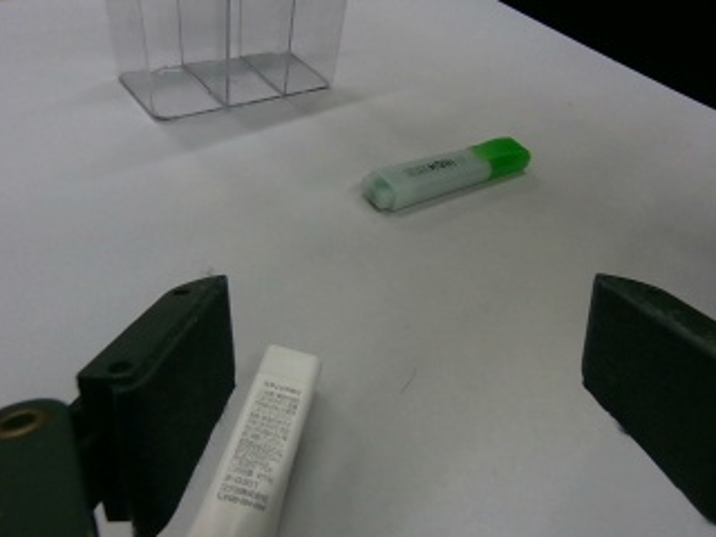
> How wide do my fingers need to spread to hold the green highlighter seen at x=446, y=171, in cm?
2.4cm
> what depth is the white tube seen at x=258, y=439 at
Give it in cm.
14.0cm
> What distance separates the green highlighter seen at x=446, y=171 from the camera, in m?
0.273m
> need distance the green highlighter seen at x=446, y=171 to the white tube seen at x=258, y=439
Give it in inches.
7.3in
